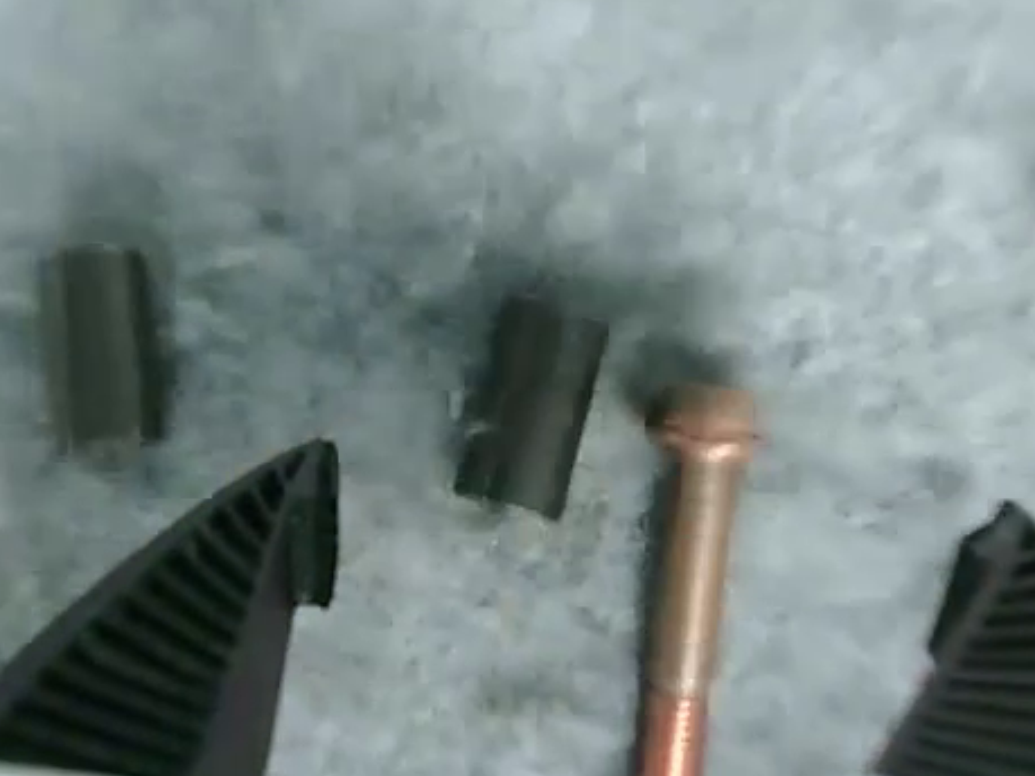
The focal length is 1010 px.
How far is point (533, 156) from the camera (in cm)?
17.5
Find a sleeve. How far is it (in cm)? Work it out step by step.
Position in the image: (528, 400)
Edges: (500, 503), (556, 294)
Size in pixels = sqrt((556 - 500)^2 + (503 - 294)^2) = 216 px
Real size ≈ 3.6 cm
Distance from the camera = focal length * real size / size in pixels = 1010 * 3.6 / 216 = 16.8 cm
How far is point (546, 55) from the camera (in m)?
0.18
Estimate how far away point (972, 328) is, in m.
0.16
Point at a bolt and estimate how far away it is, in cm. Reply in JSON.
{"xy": [691, 578], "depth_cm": 15.2}
